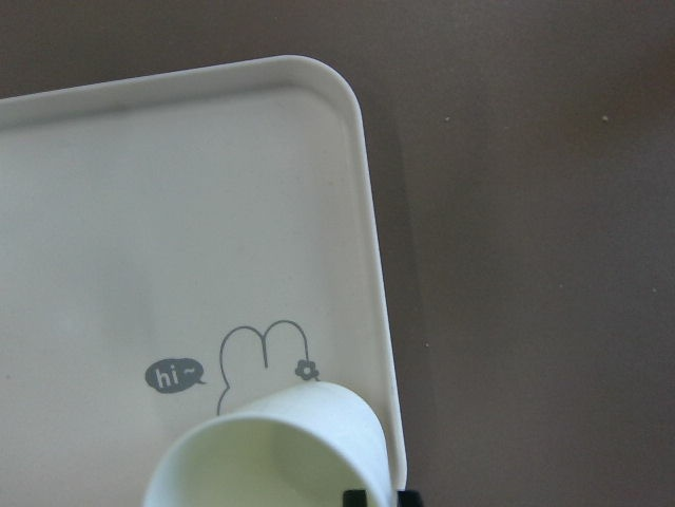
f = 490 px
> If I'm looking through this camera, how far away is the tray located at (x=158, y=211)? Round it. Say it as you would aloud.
Twenty-four centimetres
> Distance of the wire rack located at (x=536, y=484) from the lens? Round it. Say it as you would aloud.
Can't see any wire rack
